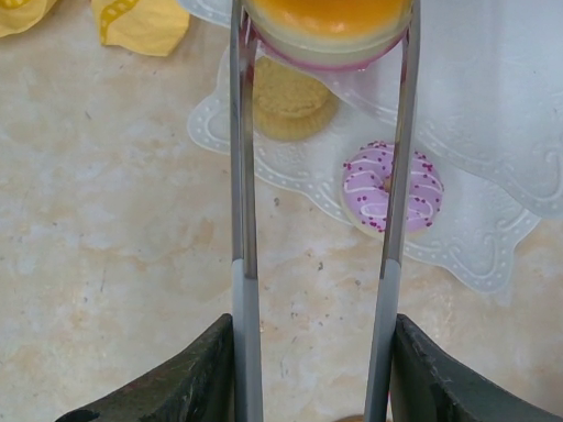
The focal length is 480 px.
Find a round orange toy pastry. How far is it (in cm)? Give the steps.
Location: (326, 12)
Edges: (256, 30), (404, 30)
Apparent size = 404 − 256 = 148 px
Actual size ≈ 5.0 cm
Depth = focal length × actual size ÷ apparent size = 480 × 5.0 ÷ 148 = 16.2 cm
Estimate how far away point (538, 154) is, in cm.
20.2
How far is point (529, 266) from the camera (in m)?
0.344
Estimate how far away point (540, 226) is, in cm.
34.5
